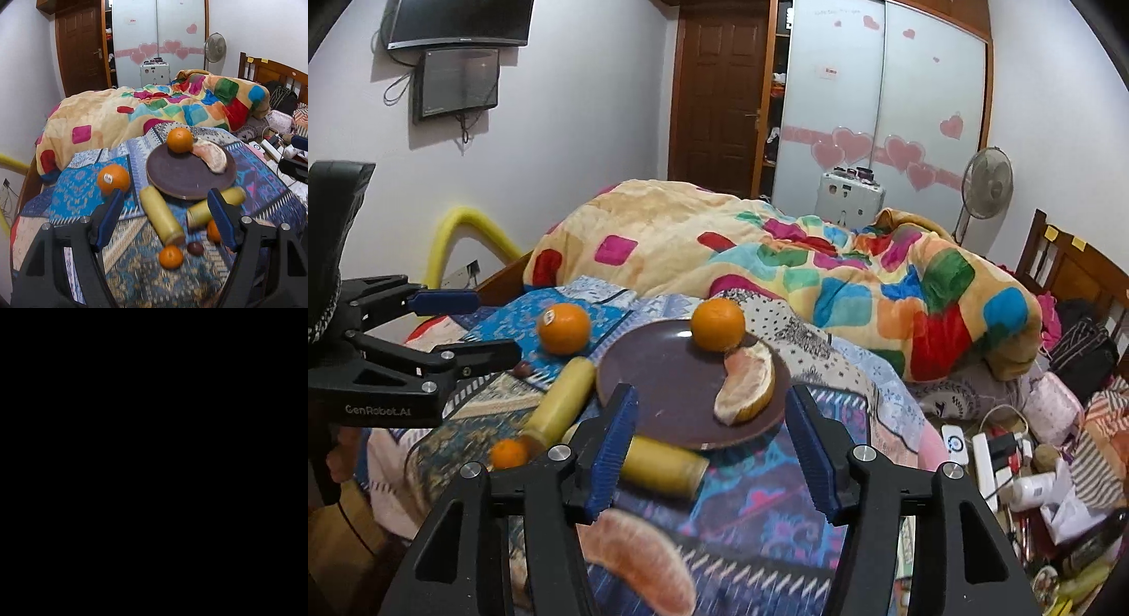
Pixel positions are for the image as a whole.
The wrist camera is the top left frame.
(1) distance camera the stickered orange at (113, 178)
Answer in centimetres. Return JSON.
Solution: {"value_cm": 25.3}
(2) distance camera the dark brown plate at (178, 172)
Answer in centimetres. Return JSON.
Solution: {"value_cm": 30.6}
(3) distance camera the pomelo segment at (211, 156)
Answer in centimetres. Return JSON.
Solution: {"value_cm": 30.9}
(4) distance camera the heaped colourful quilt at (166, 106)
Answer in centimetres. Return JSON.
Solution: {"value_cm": 68.4}
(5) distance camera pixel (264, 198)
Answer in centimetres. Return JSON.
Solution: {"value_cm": 22.2}
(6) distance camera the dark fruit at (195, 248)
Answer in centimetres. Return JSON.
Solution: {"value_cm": 16.8}
